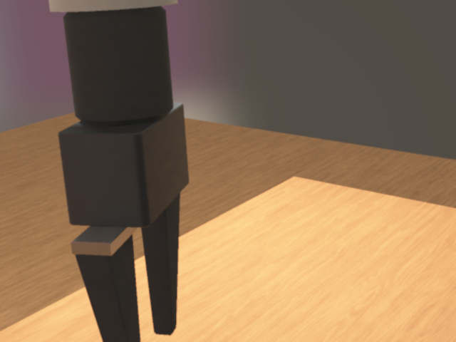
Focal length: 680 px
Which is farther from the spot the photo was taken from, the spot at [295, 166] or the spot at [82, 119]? The spot at [295, 166]
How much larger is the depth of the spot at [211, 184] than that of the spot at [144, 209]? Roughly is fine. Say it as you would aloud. Three hundred ninety-four centimetres
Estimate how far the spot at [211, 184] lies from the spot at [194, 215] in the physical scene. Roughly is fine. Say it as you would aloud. Fifty centimetres
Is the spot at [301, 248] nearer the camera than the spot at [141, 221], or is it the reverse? The spot at [141, 221]
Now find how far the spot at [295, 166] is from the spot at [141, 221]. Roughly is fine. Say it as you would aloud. Four hundred twenty-four centimetres
